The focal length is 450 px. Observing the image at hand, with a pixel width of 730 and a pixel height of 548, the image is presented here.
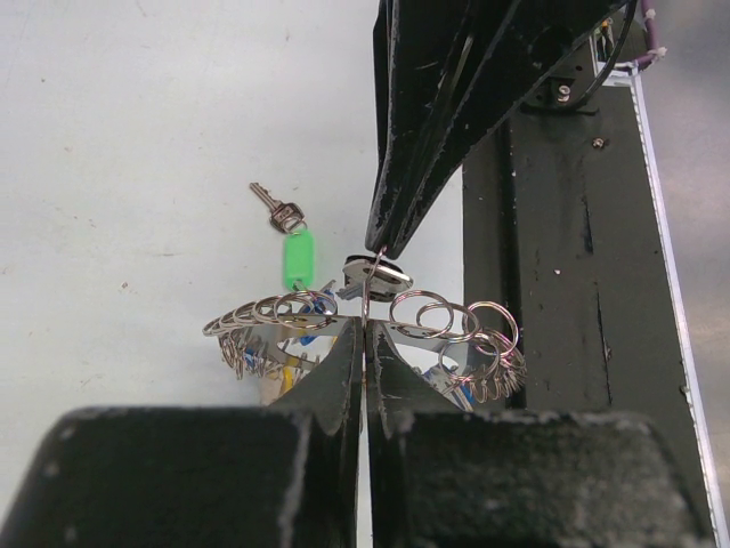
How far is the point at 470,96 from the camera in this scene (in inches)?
4.29

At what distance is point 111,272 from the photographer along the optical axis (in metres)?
0.318

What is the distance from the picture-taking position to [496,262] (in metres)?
0.343

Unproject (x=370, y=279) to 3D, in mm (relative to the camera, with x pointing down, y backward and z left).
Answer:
(1, -163, 0)

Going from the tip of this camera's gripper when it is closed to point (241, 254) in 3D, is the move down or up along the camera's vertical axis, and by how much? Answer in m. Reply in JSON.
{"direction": "up", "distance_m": 0.035}

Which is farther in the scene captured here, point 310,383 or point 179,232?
point 179,232

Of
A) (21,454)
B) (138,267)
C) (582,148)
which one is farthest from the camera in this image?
(582,148)

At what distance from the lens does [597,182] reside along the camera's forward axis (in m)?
0.369

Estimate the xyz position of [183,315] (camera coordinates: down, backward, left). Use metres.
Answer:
(0.027, -0.310, 0.130)

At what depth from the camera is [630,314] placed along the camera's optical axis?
32.9 centimetres

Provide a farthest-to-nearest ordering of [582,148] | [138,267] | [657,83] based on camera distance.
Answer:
[657,83]
[582,148]
[138,267]

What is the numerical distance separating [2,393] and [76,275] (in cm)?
8.6

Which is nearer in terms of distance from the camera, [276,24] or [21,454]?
[21,454]

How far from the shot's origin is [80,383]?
11.33 inches

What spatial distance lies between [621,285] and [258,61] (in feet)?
1.179

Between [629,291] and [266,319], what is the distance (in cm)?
29.0

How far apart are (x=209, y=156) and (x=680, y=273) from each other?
0.385 metres

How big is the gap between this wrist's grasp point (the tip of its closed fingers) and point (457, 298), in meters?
0.193

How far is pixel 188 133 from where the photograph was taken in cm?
36.7

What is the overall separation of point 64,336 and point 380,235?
0.266 m

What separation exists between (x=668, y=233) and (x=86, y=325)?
17.54 inches

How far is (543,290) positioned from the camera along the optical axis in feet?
1.090

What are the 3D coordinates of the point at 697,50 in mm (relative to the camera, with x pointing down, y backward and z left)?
(-222, -434, -322)

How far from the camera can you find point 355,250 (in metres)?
0.338

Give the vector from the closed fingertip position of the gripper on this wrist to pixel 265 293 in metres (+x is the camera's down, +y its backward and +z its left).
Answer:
(-0.006, -0.171, 0.073)

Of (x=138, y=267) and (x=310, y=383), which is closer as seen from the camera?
(x=310, y=383)

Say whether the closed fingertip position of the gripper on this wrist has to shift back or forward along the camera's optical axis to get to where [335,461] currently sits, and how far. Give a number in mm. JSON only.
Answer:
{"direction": "back", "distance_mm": 101}
